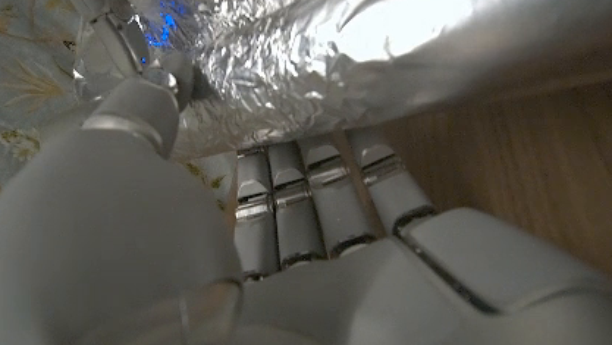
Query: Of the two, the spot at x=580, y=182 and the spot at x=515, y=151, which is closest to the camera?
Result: The spot at x=580, y=182.
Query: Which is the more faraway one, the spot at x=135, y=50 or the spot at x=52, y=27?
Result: The spot at x=52, y=27.
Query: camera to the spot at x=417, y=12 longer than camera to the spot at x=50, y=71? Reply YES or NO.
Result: NO.
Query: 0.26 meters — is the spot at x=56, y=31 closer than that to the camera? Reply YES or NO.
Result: NO.
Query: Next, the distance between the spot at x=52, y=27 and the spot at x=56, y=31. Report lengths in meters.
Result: 0.013 meters.
